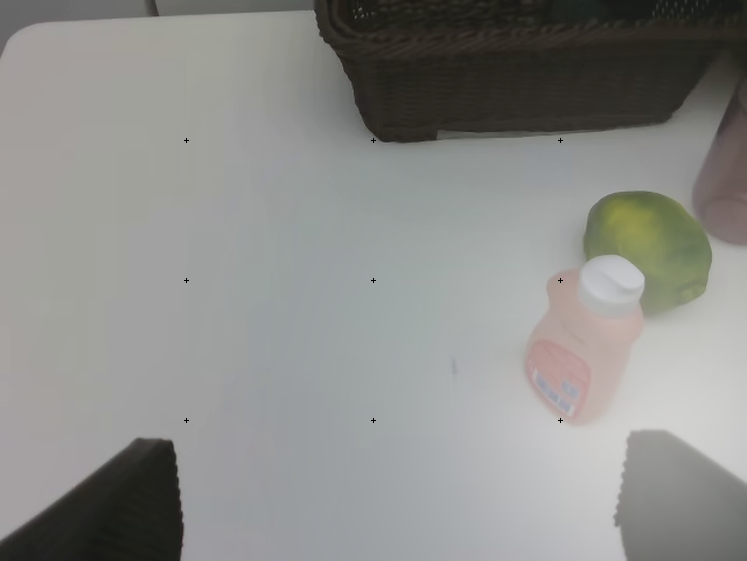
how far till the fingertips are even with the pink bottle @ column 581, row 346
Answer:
0.201 m
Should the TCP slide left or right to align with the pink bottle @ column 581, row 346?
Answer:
right
